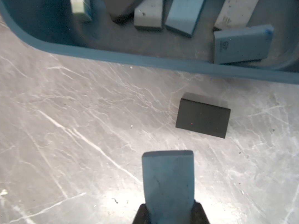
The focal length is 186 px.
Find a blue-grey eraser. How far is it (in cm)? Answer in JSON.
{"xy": [167, 175], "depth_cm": 8.6}
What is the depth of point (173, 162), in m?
0.085
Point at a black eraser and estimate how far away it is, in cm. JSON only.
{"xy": [202, 117], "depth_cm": 16.2}
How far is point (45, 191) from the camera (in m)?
0.190
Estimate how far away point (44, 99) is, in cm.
18.7
